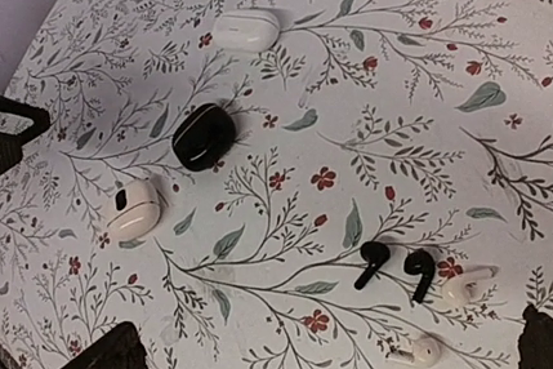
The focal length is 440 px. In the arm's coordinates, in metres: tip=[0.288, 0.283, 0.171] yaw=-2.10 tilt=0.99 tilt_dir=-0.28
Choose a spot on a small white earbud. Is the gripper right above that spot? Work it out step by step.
Small white earbud: pixel (426, 351)
Spot straight below the gripper: (430, 340)
Error right in the image: about -0.002 m
Error up in the image: about -0.006 m
Image right, in the arm's axes = (cos(yaw), sin(yaw)) = (cos(-2.10), sin(-2.10)) = (-0.505, -0.863)
Image up, in the arm's axes = (-sin(yaw), cos(yaw)) = (0.863, -0.505)
Move = error right * image right + error up * image up = -0.002 * (-0.505, -0.863) + (-0.006) * (0.863, -0.505) = (-0.004, 0.005) m
Target = tip + move = (0.288, 0.283) + (-0.004, 0.005) = (0.284, 0.288) m
Distance to move = sqrt((-0.004)^2 + 0.005^2) = 0.006 m
Lined up (within 0.02 m)? 0.006 < 0.02, so yes
